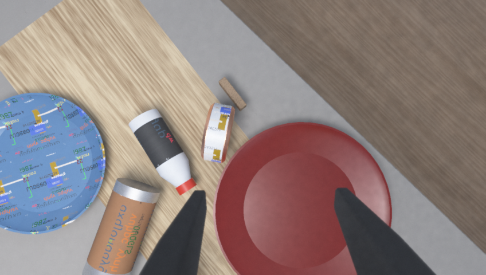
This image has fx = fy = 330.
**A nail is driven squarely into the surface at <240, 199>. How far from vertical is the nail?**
approximately 16°

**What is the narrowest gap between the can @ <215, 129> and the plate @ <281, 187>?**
approximately 0.7 centimetres

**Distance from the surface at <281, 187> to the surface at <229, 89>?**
approximately 17.3 centimetres

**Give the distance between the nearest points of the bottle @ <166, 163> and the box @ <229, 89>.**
approximately 10.2 centimetres

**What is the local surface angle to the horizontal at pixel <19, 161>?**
approximately 0°

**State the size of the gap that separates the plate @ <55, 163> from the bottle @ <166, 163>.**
approximately 4.6 centimetres

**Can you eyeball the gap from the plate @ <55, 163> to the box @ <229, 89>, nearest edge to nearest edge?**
approximately 19.7 centimetres

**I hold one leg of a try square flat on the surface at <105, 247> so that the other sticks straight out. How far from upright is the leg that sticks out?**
approximately 10°

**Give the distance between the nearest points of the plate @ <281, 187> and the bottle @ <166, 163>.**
approximately 3.0 centimetres

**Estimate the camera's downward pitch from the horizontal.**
approximately 87°

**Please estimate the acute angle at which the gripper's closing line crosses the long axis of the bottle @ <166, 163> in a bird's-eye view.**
approximately 59°

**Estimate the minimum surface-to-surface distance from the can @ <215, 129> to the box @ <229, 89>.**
approximately 1.0 centimetres

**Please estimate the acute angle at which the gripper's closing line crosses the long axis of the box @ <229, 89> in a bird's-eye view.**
approximately 53°

